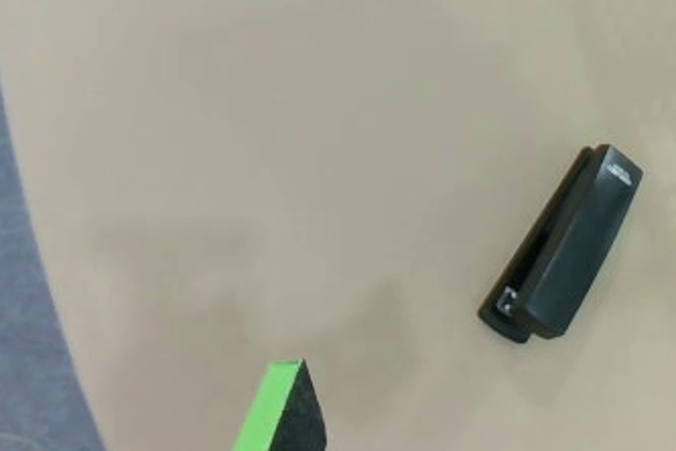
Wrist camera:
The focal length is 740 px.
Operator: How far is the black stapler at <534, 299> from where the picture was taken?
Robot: The camera is 36.5 centimetres from the black stapler at <534, 299>.
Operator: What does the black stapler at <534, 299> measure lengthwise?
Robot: I'd guess 12.0 centimetres.
